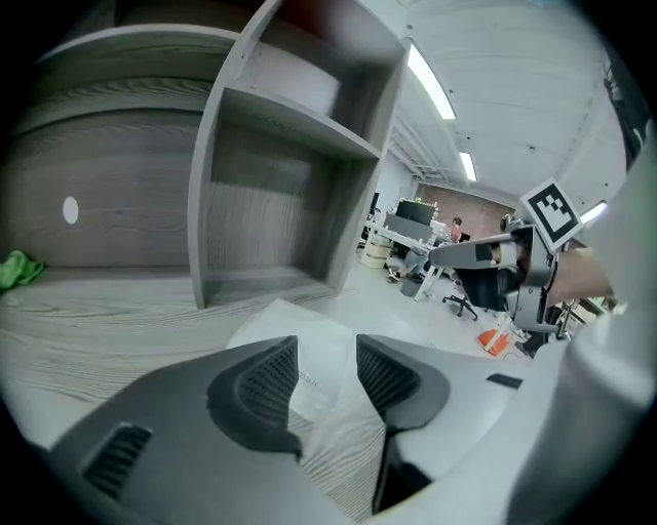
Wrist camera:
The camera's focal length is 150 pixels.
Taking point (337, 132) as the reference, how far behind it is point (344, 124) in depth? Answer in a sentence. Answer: Relative to the camera, point (344, 124) is deeper than point (337, 132) by 0.105 metres.
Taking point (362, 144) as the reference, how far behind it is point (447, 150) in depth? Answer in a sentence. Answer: Relative to the camera, point (447, 150) is deeper than point (362, 144) by 2.110 metres.
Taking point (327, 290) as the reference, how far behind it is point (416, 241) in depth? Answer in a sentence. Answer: Relative to the camera, point (416, 241) is deeper than point (327, 290) by 1.649 metres.
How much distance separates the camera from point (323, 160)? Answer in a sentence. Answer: Point (323, 160) has a depth from the camera of 0.303 metres.
